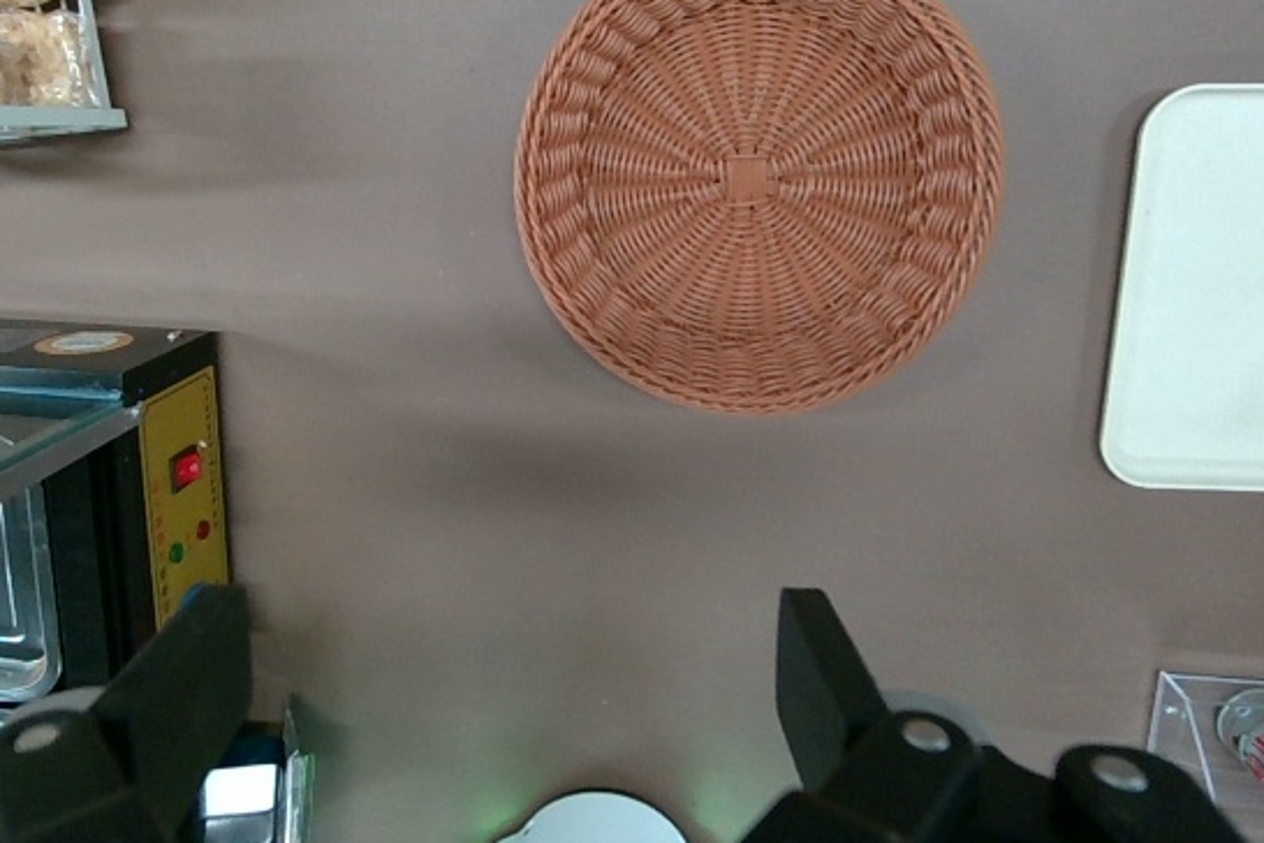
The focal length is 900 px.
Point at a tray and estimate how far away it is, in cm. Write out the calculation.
Pixel: (1230, 302)
Endpoints: (1210, 84), (1210, 489)
Apparent size = 489 - 84 = 405 px
Actual size ≈ 26.8 cm
Depth = focal length × actual size / apparent size = 900 × 26.8 / 405 = 59.6 cm
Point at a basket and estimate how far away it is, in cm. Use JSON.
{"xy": [760, 170], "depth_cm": 58.5}
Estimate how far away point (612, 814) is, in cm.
68.3
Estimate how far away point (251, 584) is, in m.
0.706
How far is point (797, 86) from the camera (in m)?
0.570
